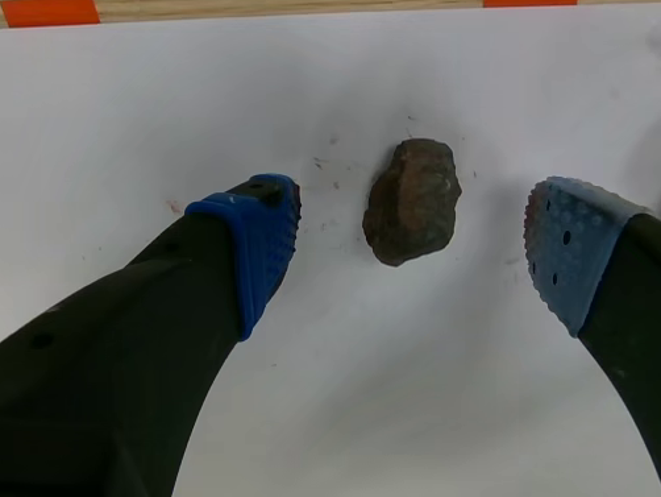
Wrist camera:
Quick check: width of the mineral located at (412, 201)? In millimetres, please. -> I'd estimate 21 millimetres.
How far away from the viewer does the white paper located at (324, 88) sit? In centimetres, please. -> The camera is 12.0 centimetres from the white paper located at (324, 88).
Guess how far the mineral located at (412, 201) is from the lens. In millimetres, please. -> The camera is 112 millimetres from the mineral located at (412, 201).
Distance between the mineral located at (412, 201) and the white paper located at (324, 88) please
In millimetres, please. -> They're about 33 millimetres apart.
